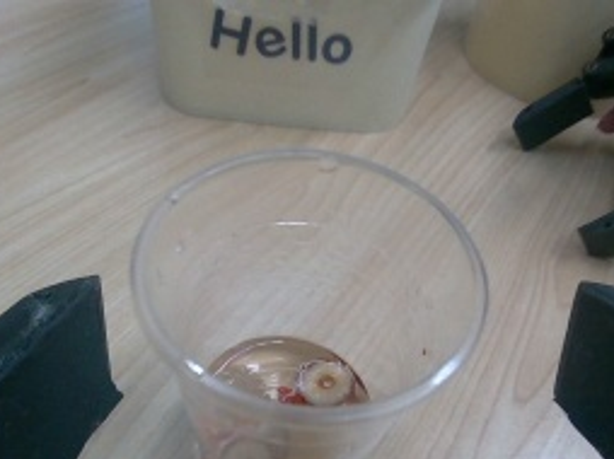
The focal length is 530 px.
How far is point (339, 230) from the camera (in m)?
0.139
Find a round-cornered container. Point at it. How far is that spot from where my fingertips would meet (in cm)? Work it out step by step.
Where the fingertips would meet: pixel (333, 320), depth ≈ 11.2 cm
Round-cornered container: pixel (293, 64), depth ≈ 26.1 cm
Ahead = object depth - fingertip depth = 26.1 - 11.2 = 14.9 cm
Right of the fingertips ≈ -0.5 cm
Down from the fingertips ≈ -11.9 cm
Distance = √(ahead² + right² + down²) = √(14.9² + (-0.5)² + (-11.9)²) = 19.1 cm
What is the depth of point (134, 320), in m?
0.202
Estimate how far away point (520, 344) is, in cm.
21.1
